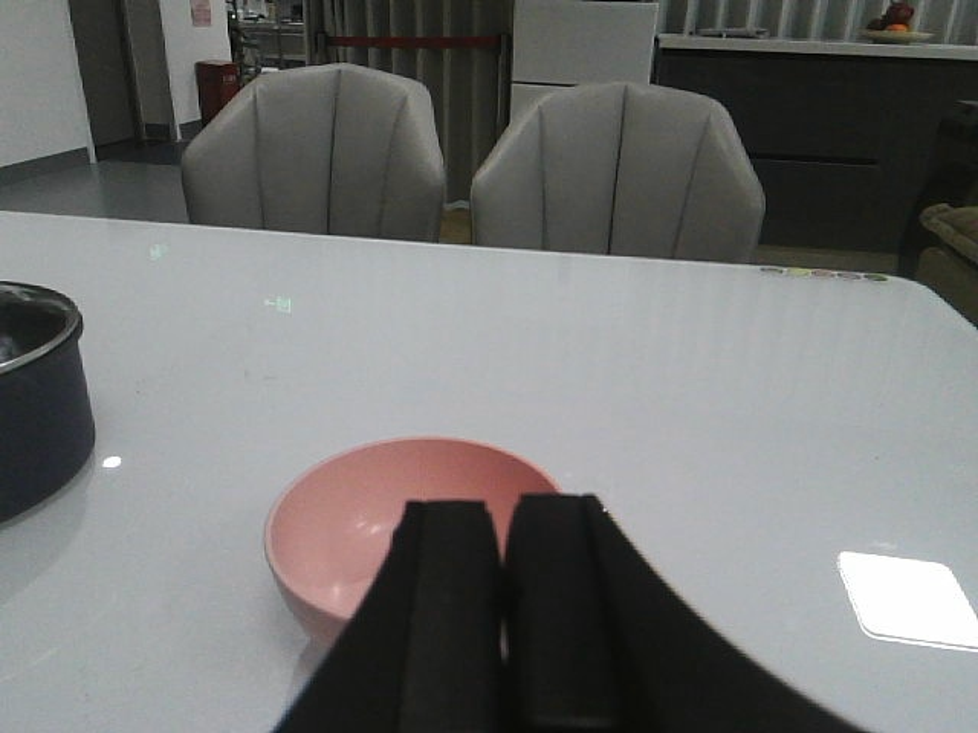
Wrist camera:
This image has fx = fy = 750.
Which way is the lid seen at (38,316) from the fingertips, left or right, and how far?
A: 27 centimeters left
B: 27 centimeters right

A

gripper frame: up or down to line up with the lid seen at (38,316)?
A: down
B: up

A

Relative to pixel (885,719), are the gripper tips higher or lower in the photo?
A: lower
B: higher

B

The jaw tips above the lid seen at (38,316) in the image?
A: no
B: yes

A

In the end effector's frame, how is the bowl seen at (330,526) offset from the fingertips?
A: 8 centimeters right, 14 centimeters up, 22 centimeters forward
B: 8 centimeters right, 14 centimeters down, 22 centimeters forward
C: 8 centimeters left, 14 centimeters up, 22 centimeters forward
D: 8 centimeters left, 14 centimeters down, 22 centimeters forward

D

